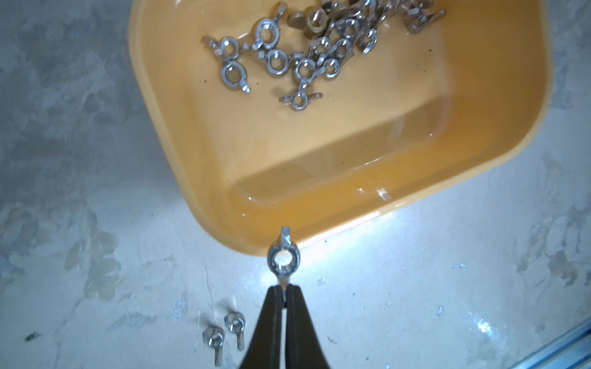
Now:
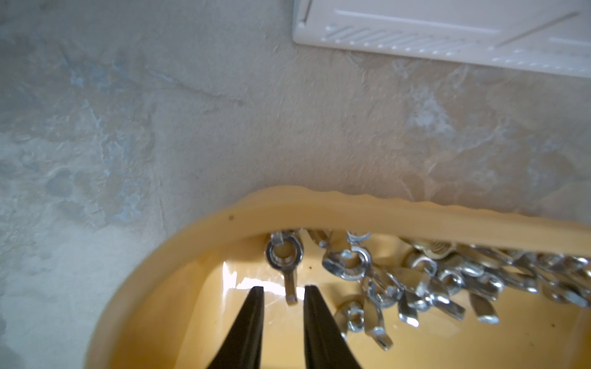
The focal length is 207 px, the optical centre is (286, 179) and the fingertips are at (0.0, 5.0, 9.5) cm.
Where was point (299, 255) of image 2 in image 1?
[244, 72]
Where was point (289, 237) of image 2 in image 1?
[233, 64]
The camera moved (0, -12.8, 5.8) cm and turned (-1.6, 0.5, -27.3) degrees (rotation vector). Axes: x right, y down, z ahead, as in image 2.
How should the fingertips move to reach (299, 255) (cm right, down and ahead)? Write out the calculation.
Match in image 1: (244, 72)
Lens distortion: small
Without the rotation = (244, 72) rotated by (1.6, -0.5, 27.3) degrees = (298, 57)
Parallax in y = 57 - 255 = -198 px
Pixels from centre = 57 - 179 = -122 px
Depth = (focal length · move down - pixels from centre · move ahead) / parallax = (207 · (-12.8) - (-122) · 5.8) / (-198) = (-2649.6 - (-707.6)) / (-198) = -1942 / (-198) = 9.8 cm
Right of the camera ≈ 0.6 cm
Down from the camera ≈ 3.4 cm
From the fingertips = (right, down, depth) - fingertips = (0.6, 3.4, 9.8) - (0.0, 5.0, 9.5) = (0.6, -1.6, 0.3) cm
Between the fingers? maybe
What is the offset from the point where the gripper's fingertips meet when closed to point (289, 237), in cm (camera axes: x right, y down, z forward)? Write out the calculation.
Match in image 1: (233, 64)
Lens distortion: small
Without the rotation = (233, 64) rotated by (1.6, -0.5, 27.3) degrees = (291, 44)
Parallax in y = 44 - 237 = -193 px
Pixels from centre = 44 - 179 = -135 px
Depth = (focal length · move down - pixels from centre · move ahead) / parallax = (207 · (-12.8) - (-135) · 5.8) / (-193) = (-2649.6 - (-783)) / (-193) = -1866.6 / (-193) = 9.7 cm
Right of the camera = (x - centre x) · depth / focal length = (289 - 286) · 9.7 / 207 = 0.1 cm
Down from the camera = (y - centre y) · depth / focal length = (237 - 179) · 9.7 / 207 = 2.7 cm
From the fingertips = (right, down, depth) - fingertips = (0.1, 2.7, 9.7) - (0.0, 5.0, 9.5) = (0.1, -2.3, 0.2) cm
Between the fingers? no
